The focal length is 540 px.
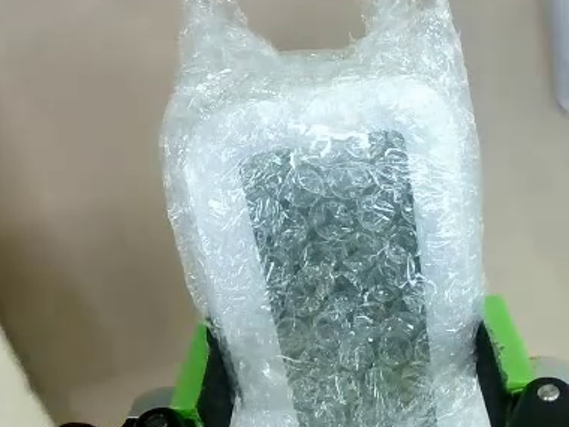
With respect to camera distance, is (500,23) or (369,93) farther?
(500,23)

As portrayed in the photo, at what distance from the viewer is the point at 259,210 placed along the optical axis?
0.126m

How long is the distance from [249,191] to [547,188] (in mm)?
352

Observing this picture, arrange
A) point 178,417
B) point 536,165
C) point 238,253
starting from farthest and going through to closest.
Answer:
point 536,165 > point 238,253 > point 178,417

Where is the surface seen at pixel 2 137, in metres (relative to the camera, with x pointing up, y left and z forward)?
(0.056, 0.222, 0.383)

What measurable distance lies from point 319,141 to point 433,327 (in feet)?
0.182

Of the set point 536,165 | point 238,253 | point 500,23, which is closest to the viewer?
point 238,253

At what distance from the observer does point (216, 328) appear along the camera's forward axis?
0.136m

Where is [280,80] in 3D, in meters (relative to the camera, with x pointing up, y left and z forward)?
(0.030, 0.001, 0.121)

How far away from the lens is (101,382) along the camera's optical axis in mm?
427

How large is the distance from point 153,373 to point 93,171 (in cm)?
17.0

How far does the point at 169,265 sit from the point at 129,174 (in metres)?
0.075

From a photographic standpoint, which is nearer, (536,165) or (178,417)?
(178,417)

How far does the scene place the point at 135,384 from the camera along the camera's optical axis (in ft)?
1.403

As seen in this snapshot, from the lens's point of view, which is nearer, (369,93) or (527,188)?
(369,93)

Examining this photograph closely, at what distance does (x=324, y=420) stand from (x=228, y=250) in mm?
55

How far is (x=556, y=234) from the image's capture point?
40.9cm

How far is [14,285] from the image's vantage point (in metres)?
0.408

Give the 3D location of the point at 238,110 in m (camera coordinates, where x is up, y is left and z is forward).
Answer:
(0.023, 0.010, 0.119)

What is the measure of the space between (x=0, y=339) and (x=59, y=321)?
0.395ft

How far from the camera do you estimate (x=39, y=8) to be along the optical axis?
0.363 meters

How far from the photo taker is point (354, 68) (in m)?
0.119

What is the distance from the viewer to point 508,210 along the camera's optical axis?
0.403m
